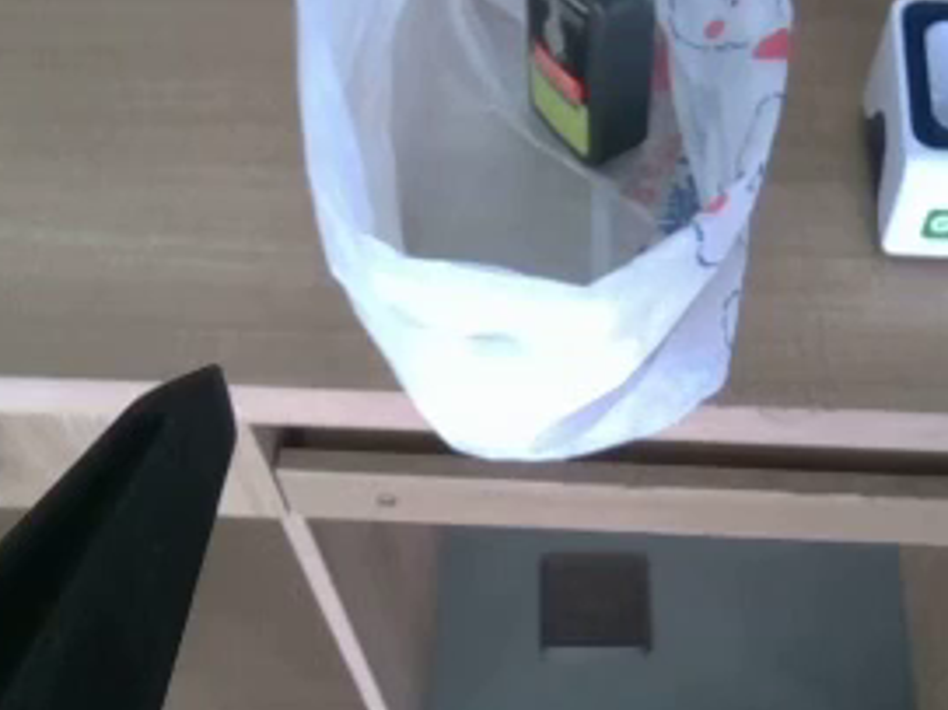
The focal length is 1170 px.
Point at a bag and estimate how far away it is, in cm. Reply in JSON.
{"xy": [435, 159], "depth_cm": 58.3}
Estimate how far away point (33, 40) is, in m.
0.641
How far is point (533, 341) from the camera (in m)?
0.428
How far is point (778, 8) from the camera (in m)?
0.548
